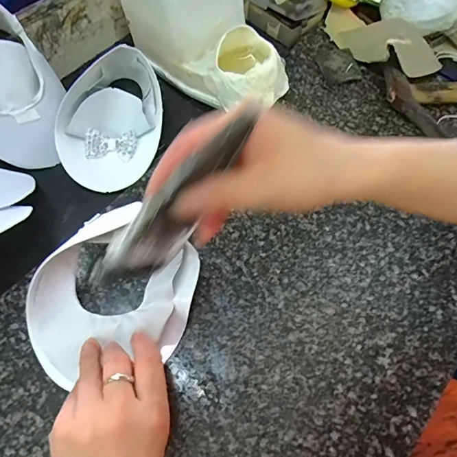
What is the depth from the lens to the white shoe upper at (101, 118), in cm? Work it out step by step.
Edge pixels: (113, 48), (112, 193)
Physical span parallel to the image plane ≈ 16.8 cm
Span in the image = √((113 - 112)² + (193 - 48)²) = 145 px
Focal length ≈ 390 px
Depth = focal length × physical span / span in the image = 390 × 16.8 / 145 = 45.2 cm
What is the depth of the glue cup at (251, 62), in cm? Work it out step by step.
Edge pixels: (203, 78), (288, 78)
Physical span parallel to the image plane ≈ 10.0 cm
Span in the image = 288 - 203 = 85 px
Depth = focal length × physical span / span in the image = 390 × 10.0 / 85 = 45.9 cm
